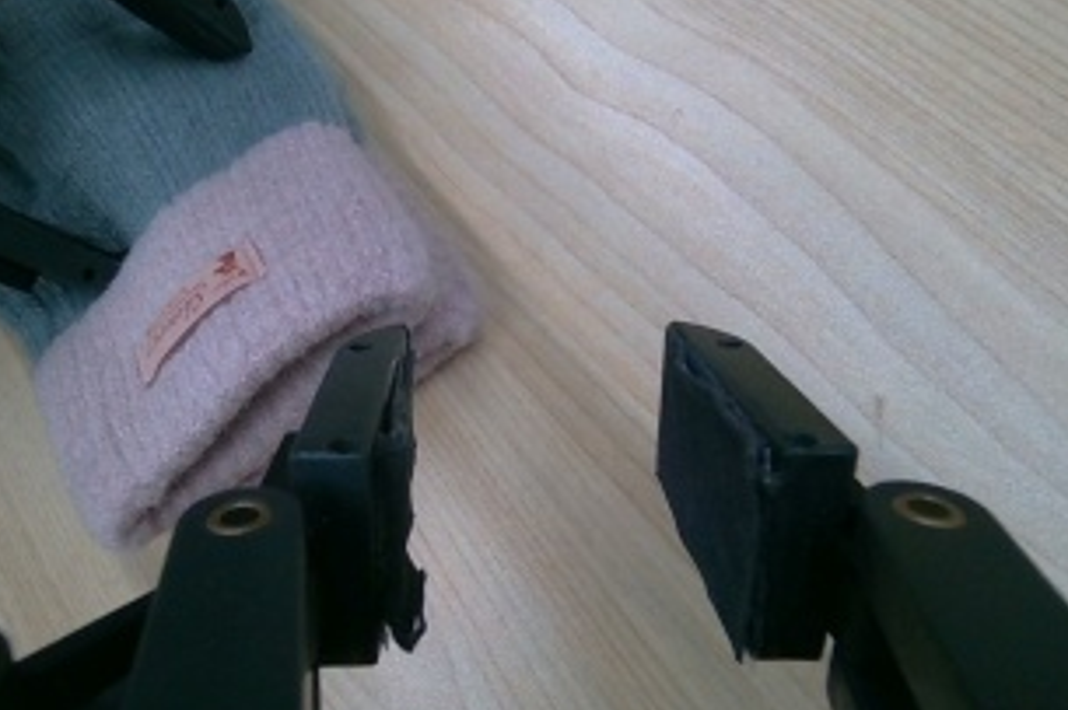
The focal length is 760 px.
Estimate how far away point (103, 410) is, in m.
0.14
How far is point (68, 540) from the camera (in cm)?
16.9
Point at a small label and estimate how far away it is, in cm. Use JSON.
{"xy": [236, 271], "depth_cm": 13.7}
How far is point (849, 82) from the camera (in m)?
0.17
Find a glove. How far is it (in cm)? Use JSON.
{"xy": [190, 159], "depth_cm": 17.7}
